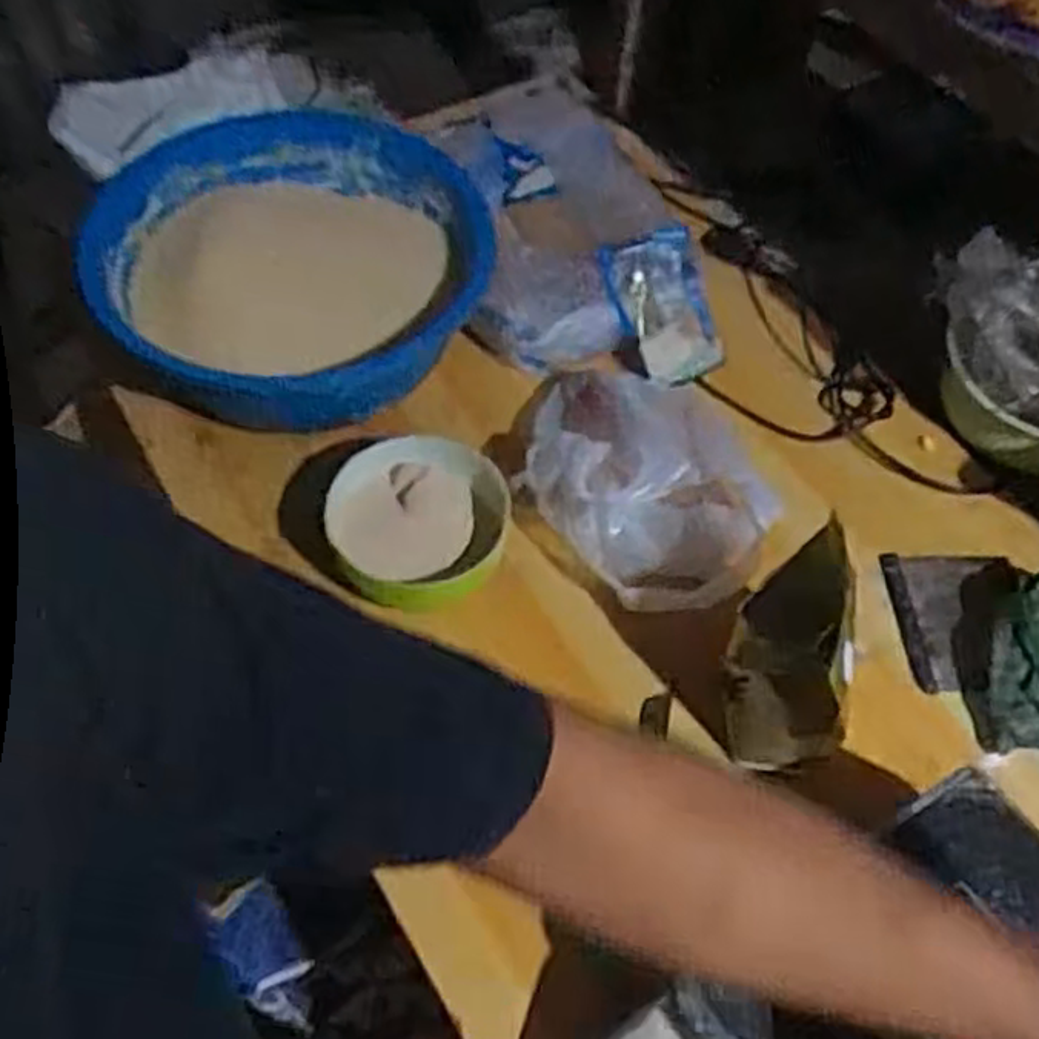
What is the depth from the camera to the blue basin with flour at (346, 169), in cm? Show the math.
Opposite edges: (74, 265), (495, 265)
Actual span across the line of sight ≈ 35.2 cm
Apparent span = 495 - 74 = 421 px
Focal length ≈ 1060 px
Depth = focal length * actual span / apparent span = 1060 * 35.2 / 421 = 88.6 cm
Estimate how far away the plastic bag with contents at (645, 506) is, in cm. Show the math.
Opposite edges: (541, 385), (744, 586)
Actual span across the line of sight ≈ 21.7 cm
Apparent span = sqrt((744 - 541)^2 + (586 - 385)^2) = 286 px
Depth = focal length * actual span / apparent span = 1060 * 21.7 / 286 = 80.4 cm
